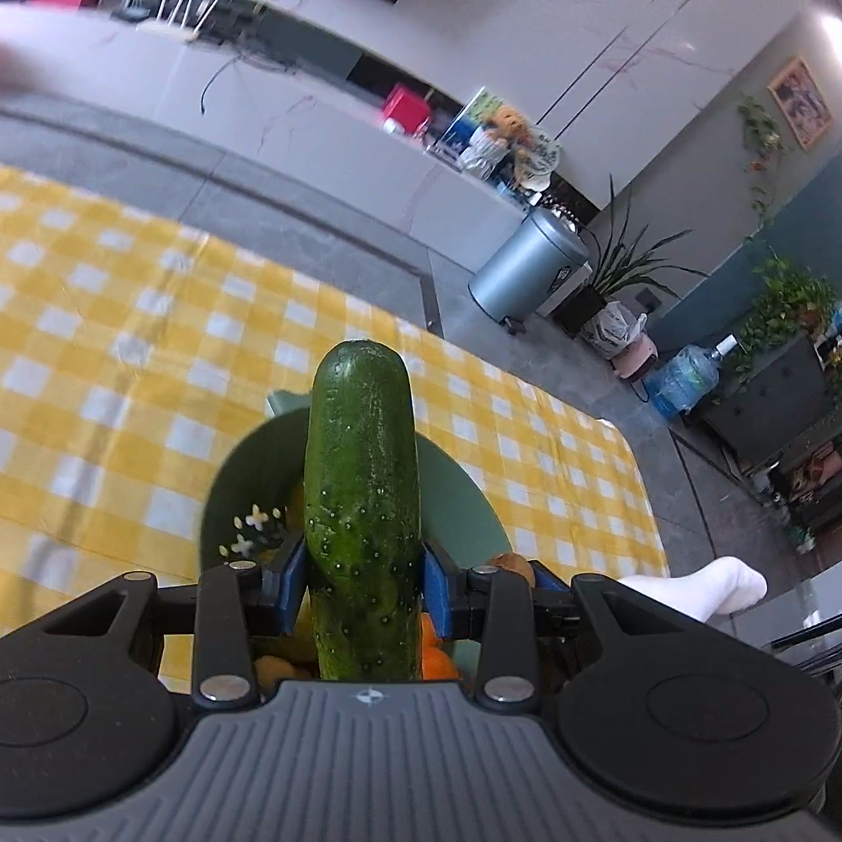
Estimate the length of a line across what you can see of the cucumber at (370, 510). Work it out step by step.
Actual span ≈ 3.2 cm
Edges: (304, 512), (419, 510)
Apparent span = √((419 − 304)² + (512 − 510)²) = 115 px
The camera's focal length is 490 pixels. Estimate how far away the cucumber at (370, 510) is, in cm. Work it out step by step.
Depth = focal length × actual span ÷ apparent span = 490 × 3.2 ÷ 115 = 13.6 cm
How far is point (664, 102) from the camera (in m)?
1.309
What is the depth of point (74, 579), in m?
0.216
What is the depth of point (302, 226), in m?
1.311
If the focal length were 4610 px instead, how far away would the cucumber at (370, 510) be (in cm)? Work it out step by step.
Depth = focal length × actual span ÷ apparent span = 4610 × 3.2 ÷ 115 = 128.3 cm
